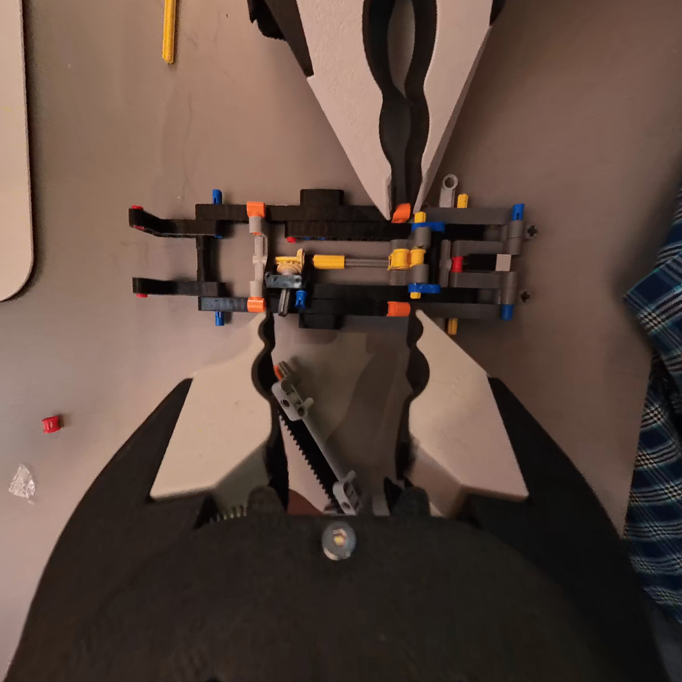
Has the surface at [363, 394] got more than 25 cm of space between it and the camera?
no

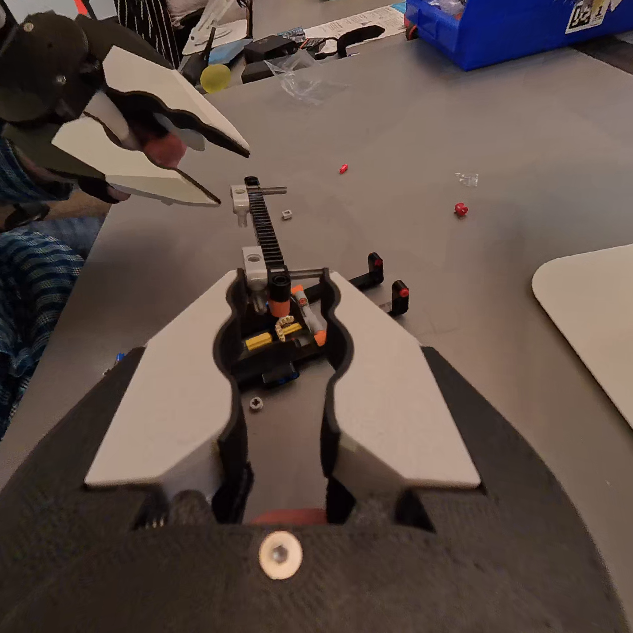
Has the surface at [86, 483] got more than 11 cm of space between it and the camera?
no

